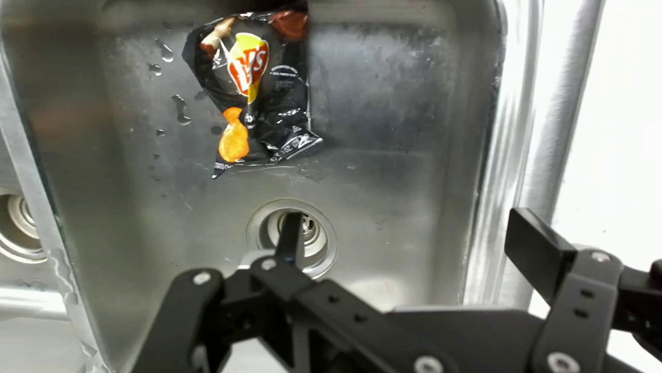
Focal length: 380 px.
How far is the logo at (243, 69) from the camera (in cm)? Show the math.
True size ≈ 5.0 cm
Endpoints: (237, 89), (255, 35)
Size in pixels = √((255 − 237)² + (89 − 35)²) = 57 px
Distance from the camera = focal length × true size ÷ size in pixels = 380 × 5.0 ÷ 57 = 33.3 cm
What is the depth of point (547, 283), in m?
0.13
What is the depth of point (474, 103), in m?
0.29
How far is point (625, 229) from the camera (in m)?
0.27
